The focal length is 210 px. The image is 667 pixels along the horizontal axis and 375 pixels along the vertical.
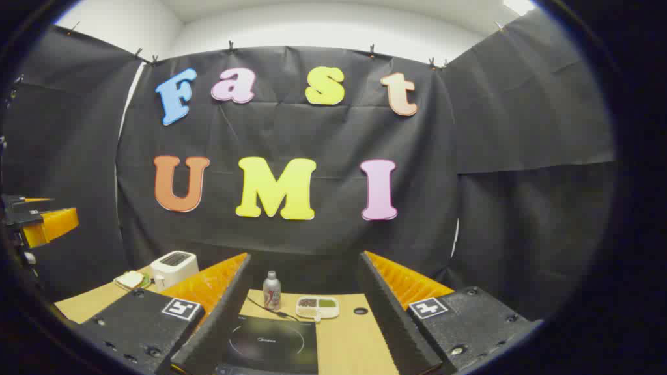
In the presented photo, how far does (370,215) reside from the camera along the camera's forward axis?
0.974 meters

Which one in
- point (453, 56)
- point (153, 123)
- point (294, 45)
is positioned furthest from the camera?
point (453, 56)

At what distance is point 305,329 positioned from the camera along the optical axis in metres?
0.498

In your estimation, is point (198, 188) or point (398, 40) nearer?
point (198, 188)

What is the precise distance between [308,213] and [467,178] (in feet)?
2.738

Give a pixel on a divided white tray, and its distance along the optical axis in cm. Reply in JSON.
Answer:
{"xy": [317, 307], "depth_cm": 68.5}

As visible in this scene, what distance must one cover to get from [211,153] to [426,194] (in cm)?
110.8

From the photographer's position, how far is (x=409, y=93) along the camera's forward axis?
41.89 inches

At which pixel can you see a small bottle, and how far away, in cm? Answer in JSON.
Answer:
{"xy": [271, 290], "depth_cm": 64.1}

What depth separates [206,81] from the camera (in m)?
0.922

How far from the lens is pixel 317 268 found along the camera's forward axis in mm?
928

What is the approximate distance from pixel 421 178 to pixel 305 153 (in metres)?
0.605

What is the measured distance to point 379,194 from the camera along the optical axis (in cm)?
98.7

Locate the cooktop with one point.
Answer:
[272, 350]

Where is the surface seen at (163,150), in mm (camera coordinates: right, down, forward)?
(-909, -215, 843)

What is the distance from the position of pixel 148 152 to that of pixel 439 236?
1684 mm

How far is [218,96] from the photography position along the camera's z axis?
929 mm

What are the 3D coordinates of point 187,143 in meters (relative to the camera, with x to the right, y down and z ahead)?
(-0.744, -0.252, 0.875)

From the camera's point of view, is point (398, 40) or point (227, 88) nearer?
point (227, 88)

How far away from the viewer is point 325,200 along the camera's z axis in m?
0.963
